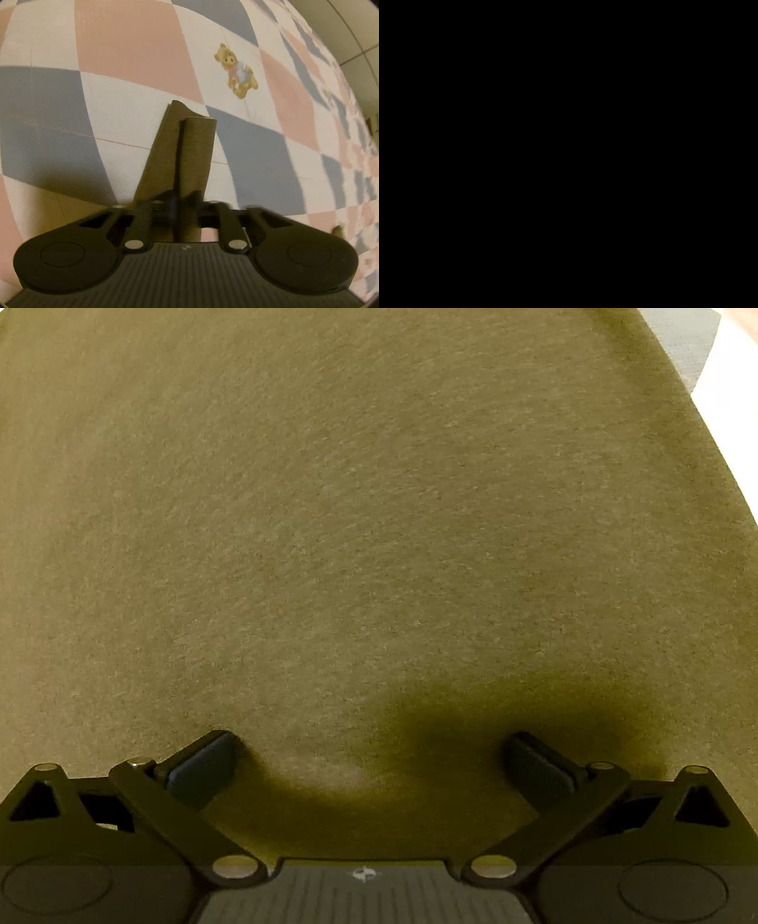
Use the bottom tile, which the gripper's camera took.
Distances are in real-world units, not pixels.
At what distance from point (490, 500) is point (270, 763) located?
11.5 centimetres

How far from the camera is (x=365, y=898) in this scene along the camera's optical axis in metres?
0.049

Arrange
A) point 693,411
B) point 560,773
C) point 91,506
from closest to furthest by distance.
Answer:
point 560,773
point 693,411
point 91,506

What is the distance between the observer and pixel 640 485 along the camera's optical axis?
12.9cm

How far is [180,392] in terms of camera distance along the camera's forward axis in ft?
0.523

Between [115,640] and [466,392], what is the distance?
16.5cm

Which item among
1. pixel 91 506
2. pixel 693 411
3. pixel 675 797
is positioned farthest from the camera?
pixel 91 506

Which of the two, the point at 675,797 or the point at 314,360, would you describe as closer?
the point at 675,797

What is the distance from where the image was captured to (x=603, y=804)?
7.0 centimetres

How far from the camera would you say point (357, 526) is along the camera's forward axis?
142 millimetres

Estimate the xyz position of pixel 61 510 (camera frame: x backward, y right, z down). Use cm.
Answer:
(-16.1, -14.7, -5.2)

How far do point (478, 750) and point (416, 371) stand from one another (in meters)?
0.135

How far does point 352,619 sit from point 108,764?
0.122 meters

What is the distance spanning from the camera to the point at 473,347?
14.1cm

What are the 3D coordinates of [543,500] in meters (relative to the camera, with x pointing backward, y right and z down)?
(-0.134, 0.054, -0.039)

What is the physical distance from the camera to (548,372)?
137 millimetres

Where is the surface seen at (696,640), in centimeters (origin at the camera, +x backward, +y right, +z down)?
(-12.1, 10.9, 0.6)

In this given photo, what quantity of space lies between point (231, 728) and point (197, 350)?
16.4 cm

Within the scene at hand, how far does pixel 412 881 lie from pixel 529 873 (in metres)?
0.018

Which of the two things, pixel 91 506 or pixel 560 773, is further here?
pixel 91 506

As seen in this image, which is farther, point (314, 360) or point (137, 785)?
point (314, 360)

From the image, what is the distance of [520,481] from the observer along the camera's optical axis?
0.135 metres

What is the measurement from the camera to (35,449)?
16.8 cm
